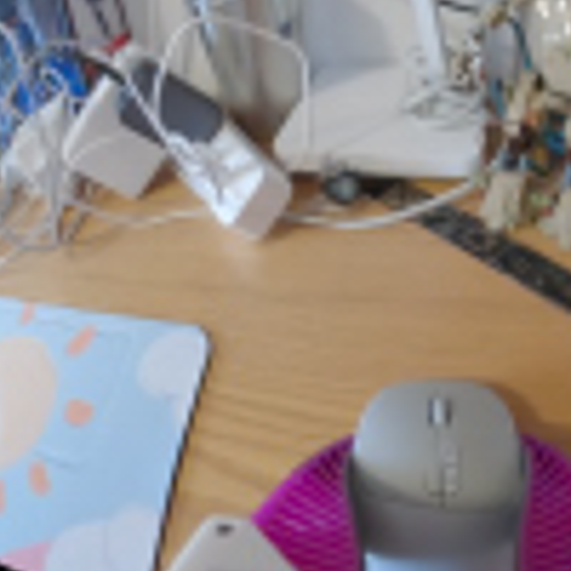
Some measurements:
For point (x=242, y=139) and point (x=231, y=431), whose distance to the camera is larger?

Point (x=242, y=139)

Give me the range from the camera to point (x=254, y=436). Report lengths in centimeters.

22.3 cm

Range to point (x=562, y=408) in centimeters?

19.0 cm

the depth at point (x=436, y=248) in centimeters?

27.2 cm

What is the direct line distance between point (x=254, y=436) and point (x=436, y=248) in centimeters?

14.4 cm

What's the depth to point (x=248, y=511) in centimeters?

20.0 cm

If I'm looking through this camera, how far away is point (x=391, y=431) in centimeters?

13.7 cm

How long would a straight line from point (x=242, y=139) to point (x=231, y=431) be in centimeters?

18.1 cm

